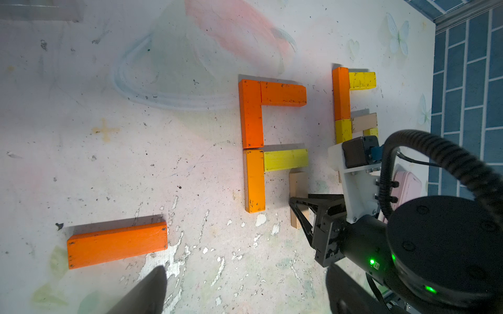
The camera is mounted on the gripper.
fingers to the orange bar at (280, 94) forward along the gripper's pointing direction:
22.5 cm.
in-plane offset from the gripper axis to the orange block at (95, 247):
15.4 cm to the left, then 6.1 cm down.
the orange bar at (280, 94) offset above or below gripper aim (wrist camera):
6.1 cm up.
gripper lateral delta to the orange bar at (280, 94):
5.3 cm to the right.
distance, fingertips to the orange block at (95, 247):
17.8 cm.
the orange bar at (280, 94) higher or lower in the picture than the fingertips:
Higher.
